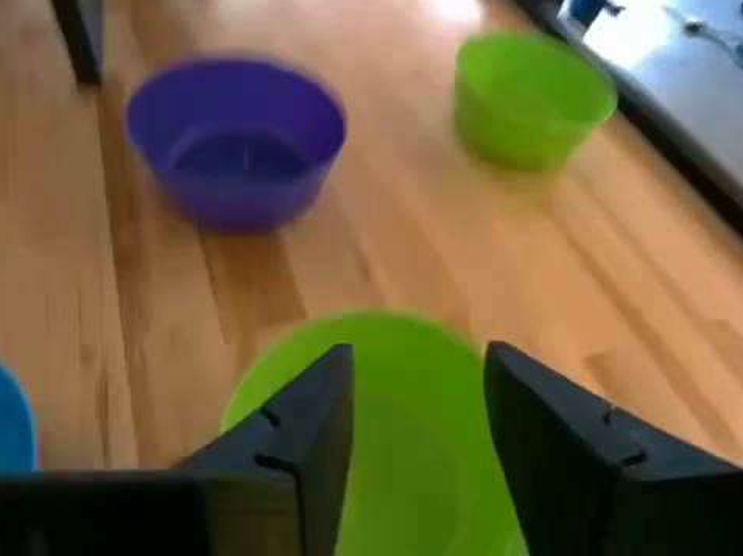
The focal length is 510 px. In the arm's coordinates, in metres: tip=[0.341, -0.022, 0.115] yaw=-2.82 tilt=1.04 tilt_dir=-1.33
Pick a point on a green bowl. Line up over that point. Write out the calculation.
Green bowl: at (383, 402)
Going straight down, the gripper lands at: (363, 512)
Error right in the image ≈ 0.009 m
Error up in the image ≈ 0.049 m
Image right, in the arm's axes = (cos(yaw), sin(yaw)) = (cos(-2.82), sin(-2.82)) = (-0.949, -0.316)
Image up, in the arm's axes = (-sin(yaw), cos(yaw)) = (0.316, -0.949)
Move = error right * image right + error up * image up = 0.009 * (-0.949, -0.316) + 0.049 * (0.316, -0.949) = (0.007, -0.049) m
New position = tip + move = (0.341, -0.022) + (0.007, -0.049) = (0.348, -0.071) m
Length of the move = sqrt(0.007^2 + (-0.049)^2) = 0.049 m
Lined up to begin with (within 0.02 m)? 0.049 >= 0.02, so no
